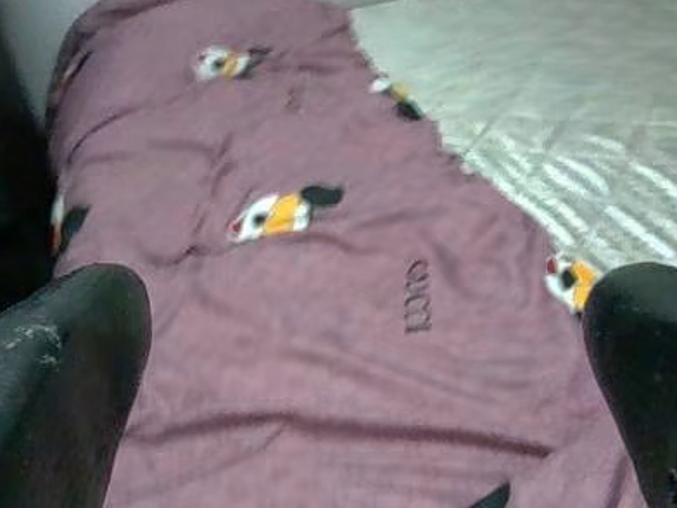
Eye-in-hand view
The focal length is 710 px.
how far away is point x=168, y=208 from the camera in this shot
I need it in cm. 80.9 cm
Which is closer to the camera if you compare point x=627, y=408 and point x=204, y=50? Point x=627, y=408
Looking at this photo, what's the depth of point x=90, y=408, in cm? 7.9 cm
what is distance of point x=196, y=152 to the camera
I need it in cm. 90.0 cm
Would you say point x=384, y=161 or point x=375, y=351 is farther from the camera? Point x=384, y=161
